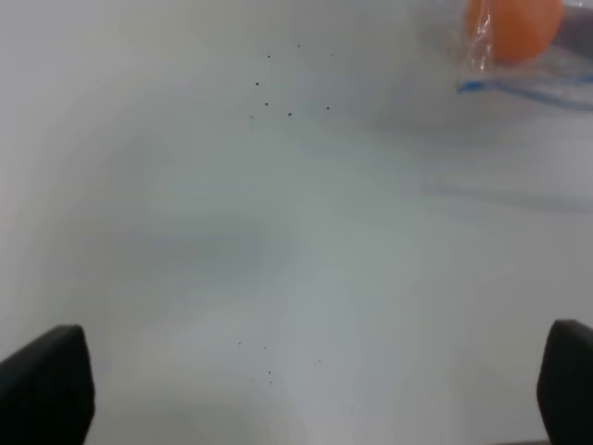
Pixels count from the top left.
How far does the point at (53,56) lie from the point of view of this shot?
The depth is 54.1 cm.
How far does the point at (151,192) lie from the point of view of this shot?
The depth is 46.7 cm.
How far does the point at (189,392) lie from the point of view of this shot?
The depth is 37.0 cm.
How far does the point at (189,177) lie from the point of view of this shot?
The depth is 47.2 cm.
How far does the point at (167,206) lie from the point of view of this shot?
The depth is 46.0 cm.
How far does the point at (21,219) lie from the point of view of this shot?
The depth is 45.7 cm.
